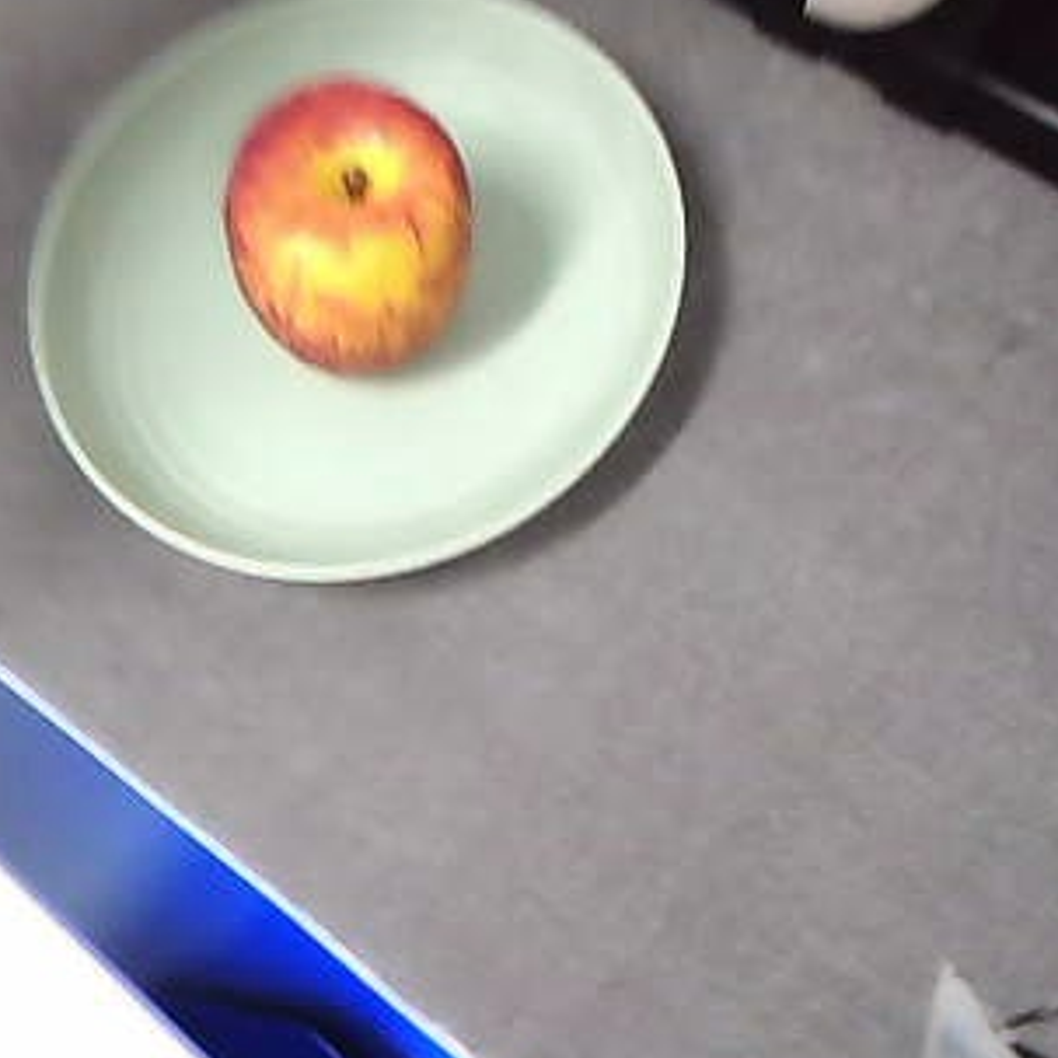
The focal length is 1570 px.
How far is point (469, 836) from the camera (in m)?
0.44
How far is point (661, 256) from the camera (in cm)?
45.9
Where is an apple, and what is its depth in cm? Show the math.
Position in the image: (347, 193)
Edge pixels: (347, 78), (347, 371)
Size in the image = 371 − 78 = 293 px
Actual size ≈ 7.8 cm
Distance = focal length × actual size ÷ size in the image = 1570 × 7.8 ÷ 293 = 41.8 cm
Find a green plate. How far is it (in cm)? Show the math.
Position in the image: (277, 466)
Edge pixels: (33, 277), (679, 277)
Size in the image = 679 − 33 = 646 px
Actual size ≈ 19.5 cm
Distance = focal length × actual size ÷ size in the image = 1570 × 19.5 ÷ 646 = 47.4 cm
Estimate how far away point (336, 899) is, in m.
0.44
